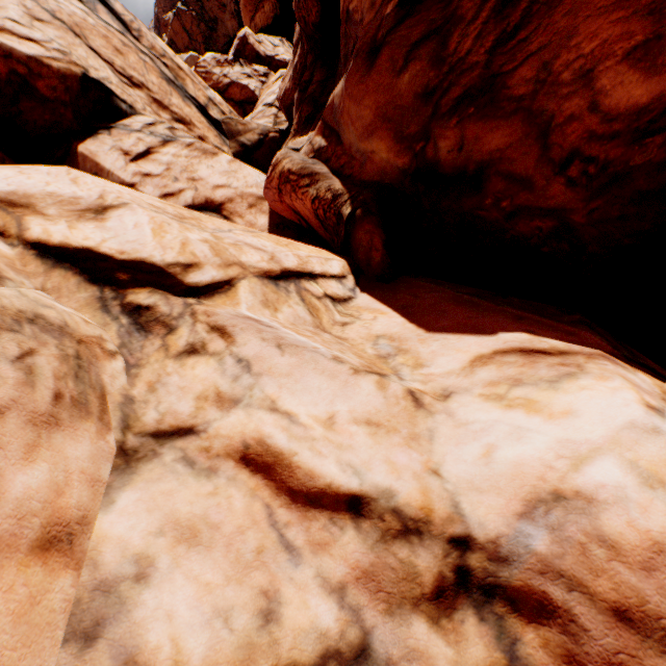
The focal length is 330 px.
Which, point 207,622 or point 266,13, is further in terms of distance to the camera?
point 266,13

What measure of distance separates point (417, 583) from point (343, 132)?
1029 centimetres

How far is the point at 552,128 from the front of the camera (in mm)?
5395

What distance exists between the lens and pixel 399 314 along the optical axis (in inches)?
267

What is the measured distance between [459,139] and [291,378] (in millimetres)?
5925

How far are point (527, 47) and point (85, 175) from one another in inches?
384

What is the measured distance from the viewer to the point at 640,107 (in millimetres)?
4531

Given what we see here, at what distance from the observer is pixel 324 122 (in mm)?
10406

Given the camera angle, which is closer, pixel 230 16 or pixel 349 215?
pixel 349 215

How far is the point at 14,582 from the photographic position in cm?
256

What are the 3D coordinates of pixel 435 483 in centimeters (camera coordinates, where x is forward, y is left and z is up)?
(367, -113, -166)

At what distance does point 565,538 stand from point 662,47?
6.01 metres

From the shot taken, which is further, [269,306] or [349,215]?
[349,215]

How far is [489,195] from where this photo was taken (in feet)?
22.4

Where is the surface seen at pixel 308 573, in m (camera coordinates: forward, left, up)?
(3.18, 0.23, -2.30)

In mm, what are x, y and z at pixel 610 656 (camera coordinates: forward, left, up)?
(2428, -2022, -2356)

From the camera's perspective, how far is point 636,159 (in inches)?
205

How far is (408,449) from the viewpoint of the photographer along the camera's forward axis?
399 cm

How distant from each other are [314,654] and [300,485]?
1411 mm

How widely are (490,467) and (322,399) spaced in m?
2.18

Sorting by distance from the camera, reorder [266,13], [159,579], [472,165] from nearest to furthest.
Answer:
[159,579] < [472,165] < [266,13]

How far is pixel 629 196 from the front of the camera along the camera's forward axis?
5.72 metres

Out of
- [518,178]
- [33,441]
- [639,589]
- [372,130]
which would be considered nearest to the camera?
[639,589]
